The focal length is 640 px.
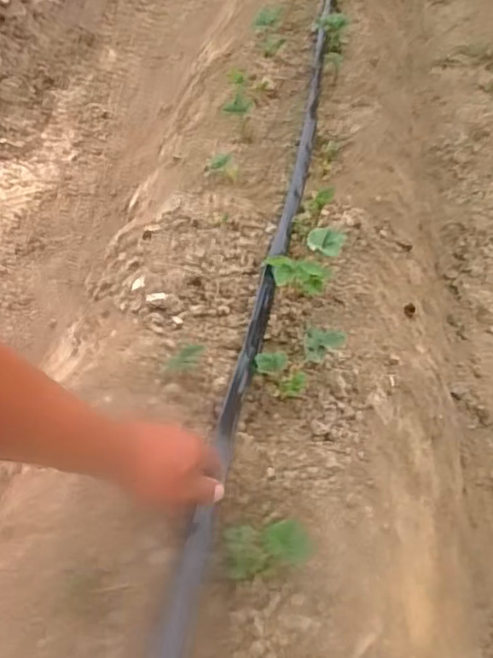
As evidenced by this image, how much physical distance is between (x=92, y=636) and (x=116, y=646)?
23 mm

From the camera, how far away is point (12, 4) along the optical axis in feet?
7.547

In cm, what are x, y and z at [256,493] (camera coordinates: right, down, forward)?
(0.9, 18.2, 70.4)

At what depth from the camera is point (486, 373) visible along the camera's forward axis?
1.315m

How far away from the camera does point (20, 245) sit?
1514 mm

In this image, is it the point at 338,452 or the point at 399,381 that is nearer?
the point at 338,452

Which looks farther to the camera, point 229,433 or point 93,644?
point 229,433

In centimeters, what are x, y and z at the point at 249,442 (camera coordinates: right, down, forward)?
(0.2, 13.2, 74.3)

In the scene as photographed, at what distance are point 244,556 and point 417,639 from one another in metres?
0.232

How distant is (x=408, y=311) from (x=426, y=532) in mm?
370

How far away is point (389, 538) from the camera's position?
74.7 cm

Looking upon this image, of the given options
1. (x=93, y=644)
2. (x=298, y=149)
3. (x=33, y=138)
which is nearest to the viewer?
(x=93, y=644)

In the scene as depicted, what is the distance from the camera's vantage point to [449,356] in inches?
48.64

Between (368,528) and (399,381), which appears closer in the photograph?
(368,528)

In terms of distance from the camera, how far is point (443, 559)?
0.855 m

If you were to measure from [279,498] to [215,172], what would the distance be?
67.1cm

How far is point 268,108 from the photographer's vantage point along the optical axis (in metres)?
1.367

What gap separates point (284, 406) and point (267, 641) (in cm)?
29.0

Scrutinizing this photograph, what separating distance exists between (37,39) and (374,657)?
91.08 inches

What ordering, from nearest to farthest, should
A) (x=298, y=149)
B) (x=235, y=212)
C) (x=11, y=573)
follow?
(x=11, y=573), (x=235, y=212), (x=298, y=149)

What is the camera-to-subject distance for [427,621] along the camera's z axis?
2.436 feet

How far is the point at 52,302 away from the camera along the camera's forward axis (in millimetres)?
1282

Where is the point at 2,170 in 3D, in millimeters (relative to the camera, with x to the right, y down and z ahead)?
(-688, -445, 1772)
